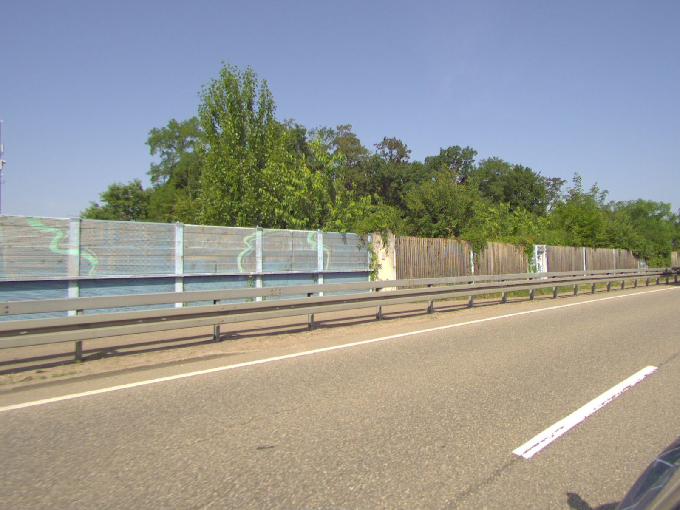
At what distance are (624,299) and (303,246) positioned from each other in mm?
10992

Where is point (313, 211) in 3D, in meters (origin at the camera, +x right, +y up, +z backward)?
(-0.83, 1.30, -12.95)

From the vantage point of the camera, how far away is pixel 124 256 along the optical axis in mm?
8439

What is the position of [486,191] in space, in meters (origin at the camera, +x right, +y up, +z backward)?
(21.21, 8.92, -61.59)

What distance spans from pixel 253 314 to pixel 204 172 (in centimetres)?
802

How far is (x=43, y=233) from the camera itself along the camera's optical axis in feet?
24.8

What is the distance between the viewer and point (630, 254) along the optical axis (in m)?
29.9

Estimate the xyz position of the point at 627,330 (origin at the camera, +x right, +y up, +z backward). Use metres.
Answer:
(5.73, -1.43, -8.57)

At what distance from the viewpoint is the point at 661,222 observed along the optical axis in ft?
119

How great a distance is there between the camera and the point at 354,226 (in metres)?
13.6

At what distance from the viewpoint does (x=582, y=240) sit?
24.2m

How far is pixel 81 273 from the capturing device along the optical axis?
26.0 feet

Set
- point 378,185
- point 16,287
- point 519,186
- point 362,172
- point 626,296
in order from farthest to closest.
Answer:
point 519,186
point 378,185
point 362,172
point 626,296
point 16,287

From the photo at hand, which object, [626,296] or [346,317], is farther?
[626,296]

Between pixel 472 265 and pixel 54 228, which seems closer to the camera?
pixel 54 228

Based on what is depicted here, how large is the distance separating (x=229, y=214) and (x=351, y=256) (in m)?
4.07

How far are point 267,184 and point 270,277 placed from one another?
3987 mm

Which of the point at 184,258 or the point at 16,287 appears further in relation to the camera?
the point at 184,258

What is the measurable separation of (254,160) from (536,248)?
48.8 ft

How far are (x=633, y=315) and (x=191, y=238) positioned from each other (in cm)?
1066

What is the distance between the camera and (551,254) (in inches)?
870

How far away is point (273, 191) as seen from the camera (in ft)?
44.9

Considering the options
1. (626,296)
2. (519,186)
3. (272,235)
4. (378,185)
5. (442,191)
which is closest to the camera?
(272,235)
